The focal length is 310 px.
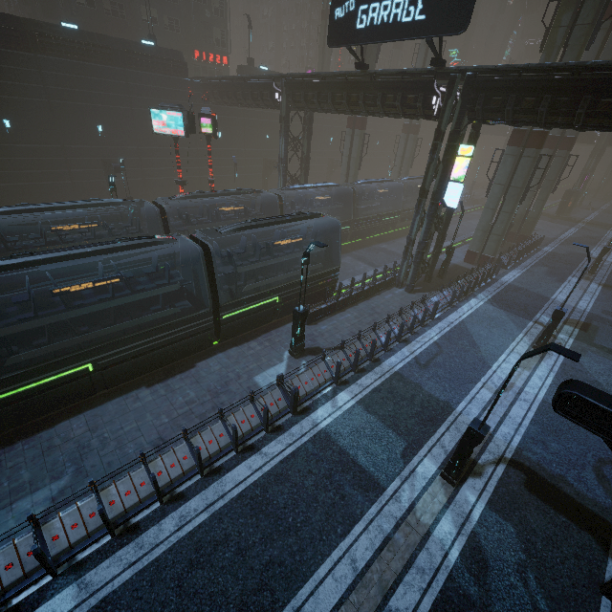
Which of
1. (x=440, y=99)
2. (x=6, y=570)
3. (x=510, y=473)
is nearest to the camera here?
(x=6, y=570)

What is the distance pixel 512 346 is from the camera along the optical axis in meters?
16.5

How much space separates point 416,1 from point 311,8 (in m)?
66.2

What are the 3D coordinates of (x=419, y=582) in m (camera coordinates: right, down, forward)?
(2.78, 6.80, 7.52)

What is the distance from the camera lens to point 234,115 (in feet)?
112

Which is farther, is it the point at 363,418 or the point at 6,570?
the point at 363,418

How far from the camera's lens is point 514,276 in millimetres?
25016

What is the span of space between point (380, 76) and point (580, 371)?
62.1 feet

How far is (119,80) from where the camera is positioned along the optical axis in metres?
26.5

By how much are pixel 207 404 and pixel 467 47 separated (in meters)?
88.2

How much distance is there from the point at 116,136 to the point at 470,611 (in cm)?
3746

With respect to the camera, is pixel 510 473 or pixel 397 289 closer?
pixel 510 473

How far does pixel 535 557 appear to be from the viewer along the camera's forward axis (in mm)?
8172

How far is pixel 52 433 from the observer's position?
10.0m

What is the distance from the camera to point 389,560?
783 centimetres

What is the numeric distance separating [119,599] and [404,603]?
21.3ft

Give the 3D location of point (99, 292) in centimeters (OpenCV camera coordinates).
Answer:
(-775, -52, 1151)

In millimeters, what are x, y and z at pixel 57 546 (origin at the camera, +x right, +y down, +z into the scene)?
(-5844, 5664, 7207)

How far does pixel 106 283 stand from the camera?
33.0 ft

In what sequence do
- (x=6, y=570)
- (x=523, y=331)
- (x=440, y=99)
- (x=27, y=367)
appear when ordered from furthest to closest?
(x=523, y=331)
(x=440, y=99)
(x=27, y=367)
(x=6, y=570)

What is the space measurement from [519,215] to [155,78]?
1492 inches

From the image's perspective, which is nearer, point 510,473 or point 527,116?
point 510,473

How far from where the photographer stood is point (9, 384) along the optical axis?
365 inches
